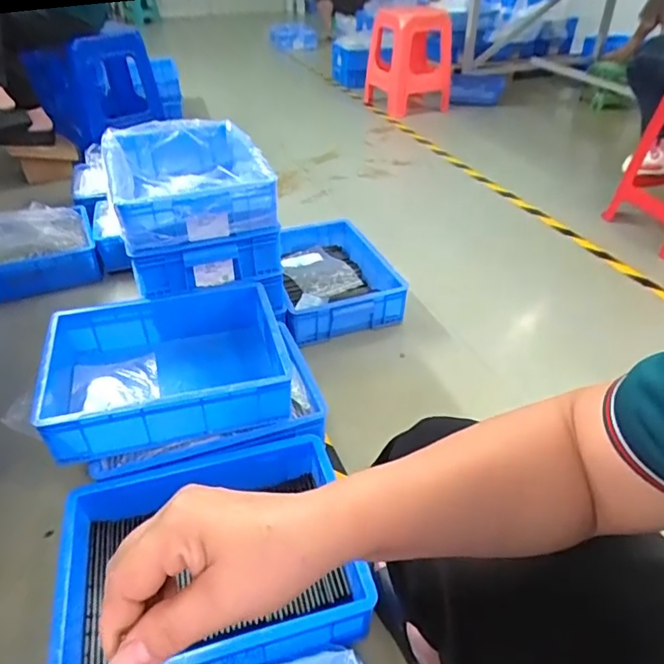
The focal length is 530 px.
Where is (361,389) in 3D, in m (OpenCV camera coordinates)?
(0.068, 0.134, 1.229)

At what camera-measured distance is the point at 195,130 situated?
138.6cm

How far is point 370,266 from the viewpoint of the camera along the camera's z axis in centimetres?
156.4

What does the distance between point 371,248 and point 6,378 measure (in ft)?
3.722

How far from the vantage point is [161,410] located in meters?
0.849

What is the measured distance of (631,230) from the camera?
69.62 inches

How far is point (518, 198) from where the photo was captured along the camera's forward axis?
2.282 m

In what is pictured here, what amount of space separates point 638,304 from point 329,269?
0.903m

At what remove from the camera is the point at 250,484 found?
94.2 cm

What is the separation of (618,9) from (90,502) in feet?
7.785

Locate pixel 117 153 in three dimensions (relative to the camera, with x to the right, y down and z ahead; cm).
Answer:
(-49.6, -41.1, 121.4)

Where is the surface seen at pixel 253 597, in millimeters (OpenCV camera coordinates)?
(-37, 124, 246)

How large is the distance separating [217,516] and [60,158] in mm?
2538

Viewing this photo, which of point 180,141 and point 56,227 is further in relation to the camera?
point 56,227

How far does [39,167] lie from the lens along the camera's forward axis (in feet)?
7.579

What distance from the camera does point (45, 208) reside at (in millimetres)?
1725

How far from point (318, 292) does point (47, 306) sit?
82.4cm

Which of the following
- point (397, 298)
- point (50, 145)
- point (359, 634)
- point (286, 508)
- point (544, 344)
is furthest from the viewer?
point (50, 145)

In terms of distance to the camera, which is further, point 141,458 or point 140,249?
point 140,249

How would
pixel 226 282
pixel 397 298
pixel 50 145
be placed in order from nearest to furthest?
pixel 226 282, pixel 397 298, pixel 50 145

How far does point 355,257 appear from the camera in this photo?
1631 mm

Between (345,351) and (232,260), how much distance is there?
34.8 centimetres

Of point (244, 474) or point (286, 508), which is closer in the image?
point (286, 508)
